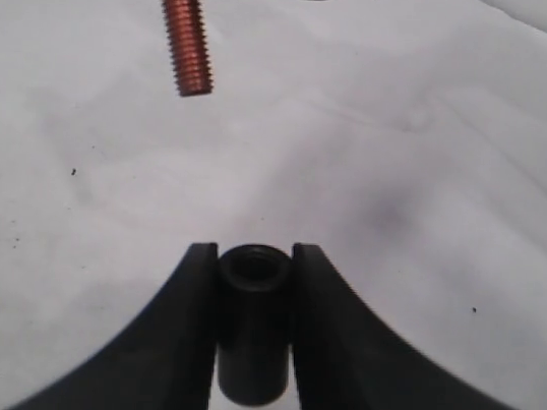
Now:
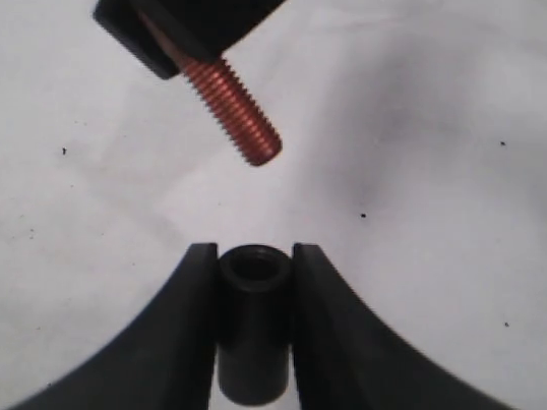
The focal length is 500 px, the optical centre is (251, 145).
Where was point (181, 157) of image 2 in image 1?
[178, 216]
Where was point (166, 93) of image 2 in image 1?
[181, 149]
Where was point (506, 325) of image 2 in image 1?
out of view
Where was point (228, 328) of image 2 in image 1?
on the gripper
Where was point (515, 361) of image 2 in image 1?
out of view
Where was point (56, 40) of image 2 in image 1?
[95, 67]
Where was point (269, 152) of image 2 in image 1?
moved
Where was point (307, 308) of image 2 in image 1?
on the gripper
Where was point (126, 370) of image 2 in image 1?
on the gripper
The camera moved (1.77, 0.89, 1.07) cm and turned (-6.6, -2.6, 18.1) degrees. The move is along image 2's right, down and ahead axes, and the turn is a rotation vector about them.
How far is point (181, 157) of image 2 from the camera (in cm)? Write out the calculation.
Same point in image 1: (178, 216)
Lens distortion: small
Corrected for the turn = (178, 216) rotated by (6.6, 2.6, -18.1) degrees = (218, 174)
Disparity in x = 218 − 181 = 37 px
Pixels from centre = 218 − 251 = -33 px
Depth = (focal length × move right − pixels from centre × move ahead) ÷ disparity = (500 × 1.77 − (-33) × 1.07) ÷ 37 = (885 − (-35.31)) ÷ 37 = 920.31 ÷ 37 = 24.9 cm
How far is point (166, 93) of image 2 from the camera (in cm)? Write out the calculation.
Same point in image 1: (181, 149)
Lens distortion: small
Corrected for the turn = (181, 149) rotated by (6.6, 2.6, -18.1) degrees = (199, 110)
Disparity in x = 199 − 166 = 33 px
Pixels from centre = 199 − 251 = -52 px
Depth = (focal length × move right − pixels from centre × move ahead) ÷ disparity = (500 × 1.77 − (-52) × 1.07) ÷ 33 = (885 − (-55.64)) ÷ 33 = 940.64 ÷ 33 = 28.5 cm
